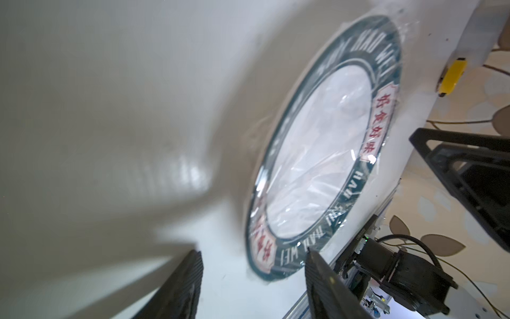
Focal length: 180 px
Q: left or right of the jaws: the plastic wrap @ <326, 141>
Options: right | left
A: right
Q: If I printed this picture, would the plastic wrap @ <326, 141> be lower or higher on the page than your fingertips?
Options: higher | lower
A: higher
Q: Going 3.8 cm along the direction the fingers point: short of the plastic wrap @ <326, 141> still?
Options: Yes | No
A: Yes
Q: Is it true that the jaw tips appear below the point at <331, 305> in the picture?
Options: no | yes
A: no
